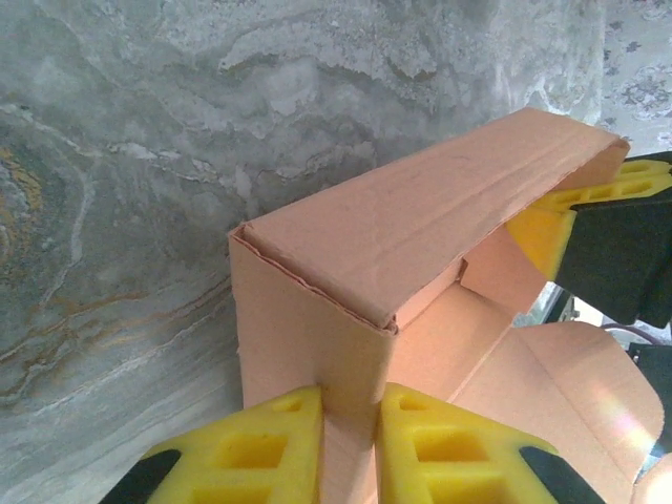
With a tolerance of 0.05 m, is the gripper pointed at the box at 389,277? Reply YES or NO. YES.
